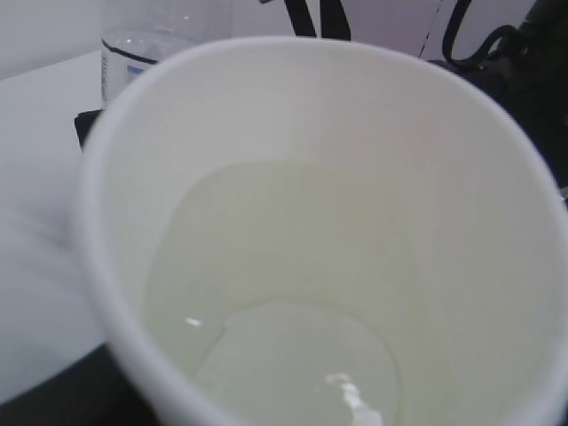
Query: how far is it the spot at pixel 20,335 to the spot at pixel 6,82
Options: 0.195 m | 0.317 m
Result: 0.317 m
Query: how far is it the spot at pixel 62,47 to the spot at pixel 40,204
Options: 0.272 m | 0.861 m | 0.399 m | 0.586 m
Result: 0.272 m
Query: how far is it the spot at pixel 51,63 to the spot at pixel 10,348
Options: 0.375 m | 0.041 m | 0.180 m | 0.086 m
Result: 0.375 m
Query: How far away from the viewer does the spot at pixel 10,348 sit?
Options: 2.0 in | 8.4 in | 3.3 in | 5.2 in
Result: 8.4 in
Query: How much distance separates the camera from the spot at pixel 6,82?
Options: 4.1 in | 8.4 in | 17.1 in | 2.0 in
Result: 17.1 in
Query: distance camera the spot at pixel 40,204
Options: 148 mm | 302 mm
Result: 302 mm
